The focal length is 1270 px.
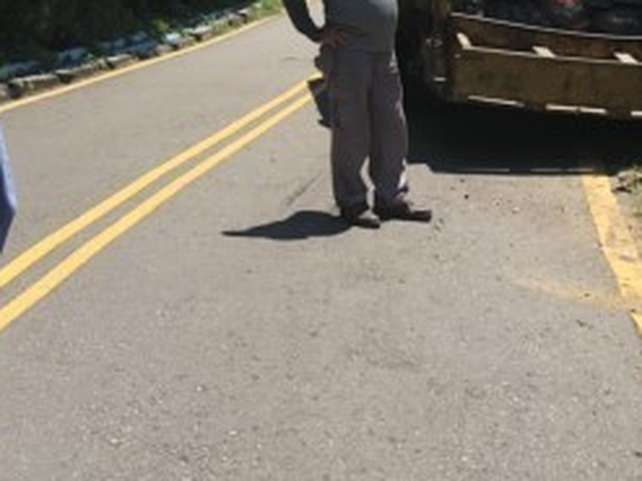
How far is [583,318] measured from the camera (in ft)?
20.0

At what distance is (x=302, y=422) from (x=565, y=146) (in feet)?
20.5

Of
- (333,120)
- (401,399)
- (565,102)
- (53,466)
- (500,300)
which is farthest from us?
(565,102)

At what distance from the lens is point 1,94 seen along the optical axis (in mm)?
12991

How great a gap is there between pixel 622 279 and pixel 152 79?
32.0ft

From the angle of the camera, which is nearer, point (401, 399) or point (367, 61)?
point (401, 399)

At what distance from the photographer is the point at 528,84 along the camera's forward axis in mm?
9569

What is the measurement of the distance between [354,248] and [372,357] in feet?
6.07

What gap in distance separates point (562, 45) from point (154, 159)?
10.4 ft

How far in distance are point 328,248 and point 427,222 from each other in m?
0.94

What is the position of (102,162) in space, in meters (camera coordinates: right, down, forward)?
(-1.65, -0.58, 9.53)

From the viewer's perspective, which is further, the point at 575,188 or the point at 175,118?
the point at 175,118

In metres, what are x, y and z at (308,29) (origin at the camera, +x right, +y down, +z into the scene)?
(-0.08, -1.29, 7.77)

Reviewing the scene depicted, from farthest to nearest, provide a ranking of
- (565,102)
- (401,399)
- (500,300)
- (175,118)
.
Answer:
(175,118) → (565,102) → (500,300) → (401,399)

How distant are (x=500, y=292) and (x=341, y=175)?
1641 millimetres

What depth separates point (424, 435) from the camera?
4.64m

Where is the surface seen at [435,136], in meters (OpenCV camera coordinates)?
(0.95, -0.88, 10.82)

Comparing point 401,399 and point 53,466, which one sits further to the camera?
point 401,399

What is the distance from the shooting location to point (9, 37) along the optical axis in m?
15.3

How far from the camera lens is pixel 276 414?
4748mm

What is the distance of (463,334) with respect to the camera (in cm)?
579

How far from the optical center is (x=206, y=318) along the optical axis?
583 centimetres

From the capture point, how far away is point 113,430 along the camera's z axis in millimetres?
4544
